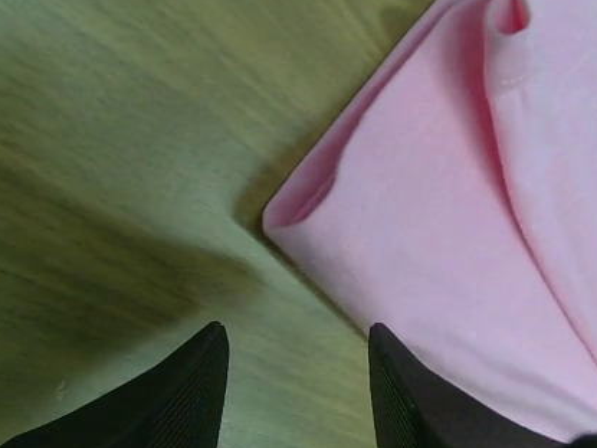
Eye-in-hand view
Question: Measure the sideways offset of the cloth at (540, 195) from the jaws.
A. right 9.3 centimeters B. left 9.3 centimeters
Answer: A.

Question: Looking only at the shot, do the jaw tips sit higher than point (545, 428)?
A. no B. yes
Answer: B.

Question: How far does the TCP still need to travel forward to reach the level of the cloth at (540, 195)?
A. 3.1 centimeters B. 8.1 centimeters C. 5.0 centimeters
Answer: B.

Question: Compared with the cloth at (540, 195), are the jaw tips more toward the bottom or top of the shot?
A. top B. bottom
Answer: B.

